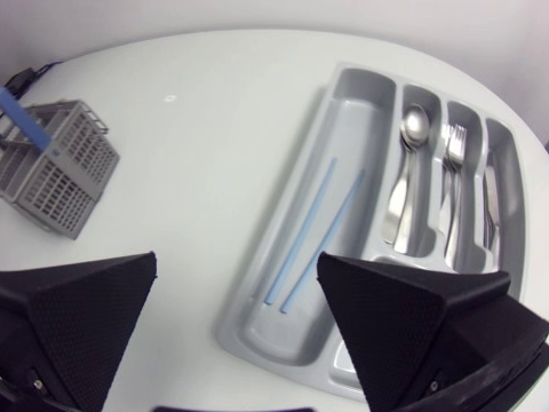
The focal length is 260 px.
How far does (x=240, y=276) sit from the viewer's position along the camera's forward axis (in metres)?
0.24

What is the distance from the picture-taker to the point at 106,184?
310 mm

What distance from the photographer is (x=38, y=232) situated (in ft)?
0.92

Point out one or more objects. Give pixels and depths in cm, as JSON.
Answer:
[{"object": "organizer", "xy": [359, 126], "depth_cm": 32.1}]

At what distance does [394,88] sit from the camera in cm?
28.3

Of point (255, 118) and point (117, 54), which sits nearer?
point (255, 118)

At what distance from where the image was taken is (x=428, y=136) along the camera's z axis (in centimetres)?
29.1

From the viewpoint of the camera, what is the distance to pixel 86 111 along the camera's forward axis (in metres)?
0.24

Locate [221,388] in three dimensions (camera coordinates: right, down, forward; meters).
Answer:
(-0.042, 0.170, 0.194)

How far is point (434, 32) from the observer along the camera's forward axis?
38.9 cm

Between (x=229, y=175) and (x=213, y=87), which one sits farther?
(x=213, y=87)

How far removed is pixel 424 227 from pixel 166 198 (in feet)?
0.95

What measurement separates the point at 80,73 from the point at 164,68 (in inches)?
13.49

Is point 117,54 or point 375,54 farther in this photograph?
point 117,54

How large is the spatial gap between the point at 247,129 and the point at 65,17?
791mm

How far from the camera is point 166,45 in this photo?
499 mm

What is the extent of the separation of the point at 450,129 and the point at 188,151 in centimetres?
36.0

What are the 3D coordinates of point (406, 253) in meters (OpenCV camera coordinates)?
(0.136, 0.049, 0.240)
